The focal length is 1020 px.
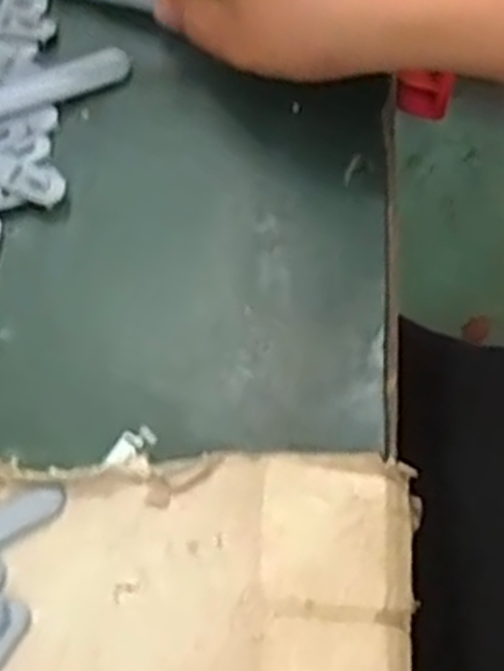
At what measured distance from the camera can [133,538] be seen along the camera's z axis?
0.38 metres

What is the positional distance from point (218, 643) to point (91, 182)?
20.5 cm

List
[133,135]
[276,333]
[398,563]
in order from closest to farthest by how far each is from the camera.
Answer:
[398,563] → [276,333] → [133,135]

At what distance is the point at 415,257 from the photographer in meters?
1.27

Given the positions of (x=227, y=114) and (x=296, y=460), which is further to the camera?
(x=227, y=114)

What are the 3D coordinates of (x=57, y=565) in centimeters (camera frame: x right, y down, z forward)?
(-7.2, 8.5, 37.4)

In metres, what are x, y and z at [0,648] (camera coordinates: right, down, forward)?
(-0.090, 0.112, 0.359)

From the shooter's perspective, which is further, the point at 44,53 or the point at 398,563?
the point at 44,53

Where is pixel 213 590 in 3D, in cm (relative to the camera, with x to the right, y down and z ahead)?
(-1.4, 9.3, 36.3)

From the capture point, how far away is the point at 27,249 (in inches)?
17.26

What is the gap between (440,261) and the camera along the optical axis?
49.59 inches

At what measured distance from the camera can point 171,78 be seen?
0.46 meters

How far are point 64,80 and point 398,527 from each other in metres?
0.25

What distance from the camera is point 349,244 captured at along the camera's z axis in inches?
16.64

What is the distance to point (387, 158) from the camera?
44.3cm

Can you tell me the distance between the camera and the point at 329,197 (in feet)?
1.42

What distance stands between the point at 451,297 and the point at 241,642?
0.94 metres

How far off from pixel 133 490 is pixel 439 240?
94.1 cm

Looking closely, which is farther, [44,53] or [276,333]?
[44,53]

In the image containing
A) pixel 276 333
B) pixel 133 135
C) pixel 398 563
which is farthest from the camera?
pixel 133 135

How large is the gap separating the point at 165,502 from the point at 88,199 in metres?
0.14

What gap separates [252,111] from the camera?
458mm

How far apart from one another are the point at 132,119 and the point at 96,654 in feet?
0.75
